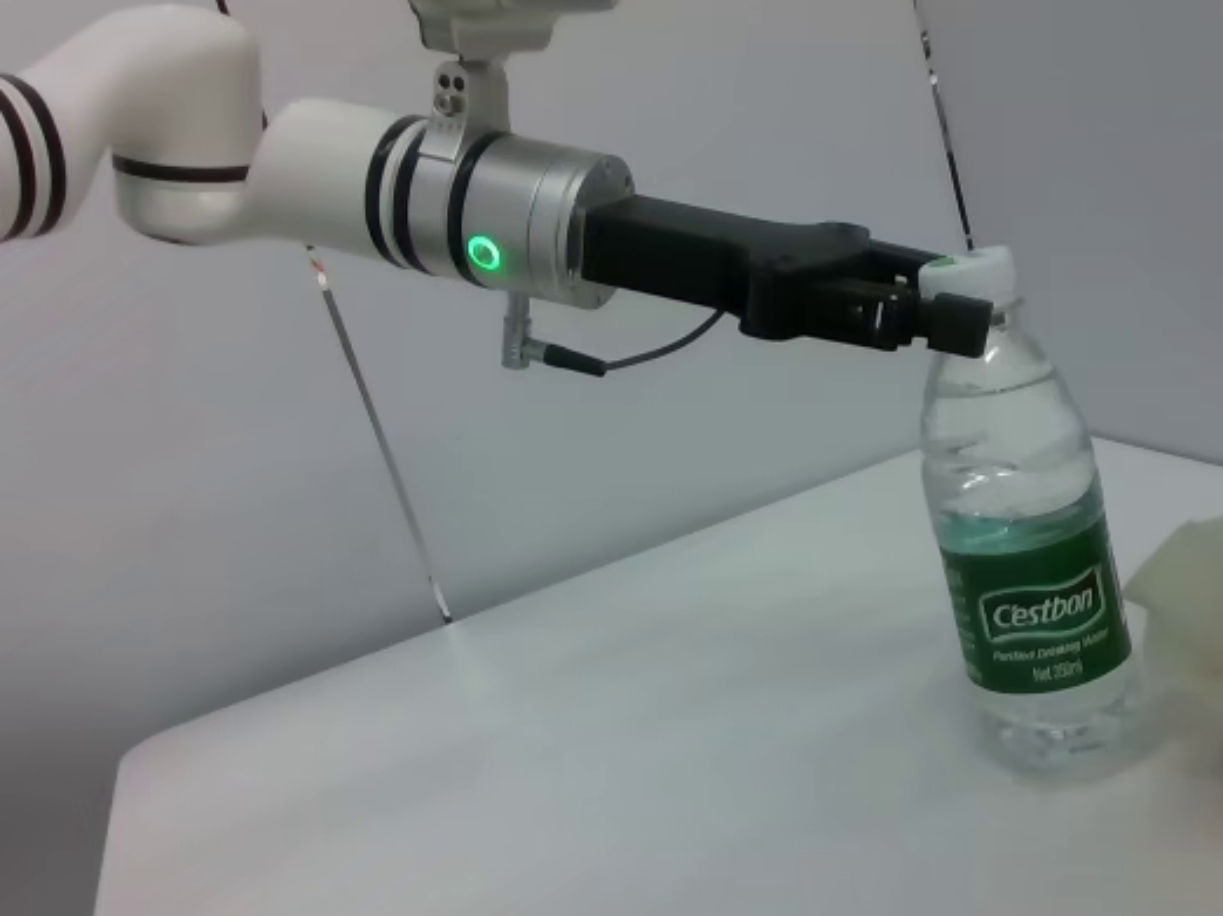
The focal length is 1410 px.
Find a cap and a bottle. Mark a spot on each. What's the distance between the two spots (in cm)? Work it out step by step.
Cap: at (980, 275), depth ≈ 46.7 cm
Bottle: at (1008, 450), depth ≈ 47.0 cm
Offset in the image plane ≈ 5.9 cm
Depth offset = 47.0 − 46.7 = 0.3 cm
Straight-line distance = √(offset in the image plane² + depth offset²) = √(5.9² + 0.3²) = 5.9 cm
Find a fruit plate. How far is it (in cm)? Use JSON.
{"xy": [1221, 575], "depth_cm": 54.9}
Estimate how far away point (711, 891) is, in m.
0.517
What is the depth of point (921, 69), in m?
0.927
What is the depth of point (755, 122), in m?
0.897
